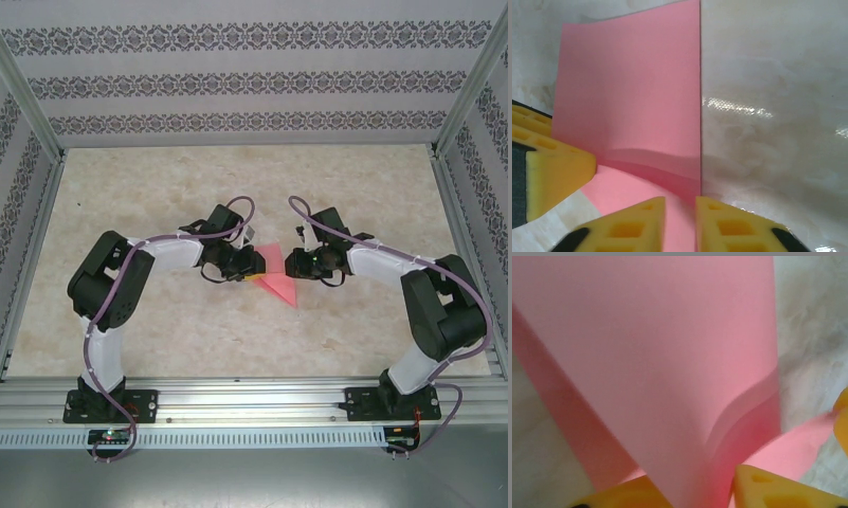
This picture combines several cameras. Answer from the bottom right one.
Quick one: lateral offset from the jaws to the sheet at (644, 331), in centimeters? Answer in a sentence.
I need to move sideways to line up with the sheet at (644, 331), and the move is 2.0 centimetres to the left.

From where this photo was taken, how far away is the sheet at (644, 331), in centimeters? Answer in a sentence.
The sheet at (644, 331) is at a depth of 8.1 centimetres.

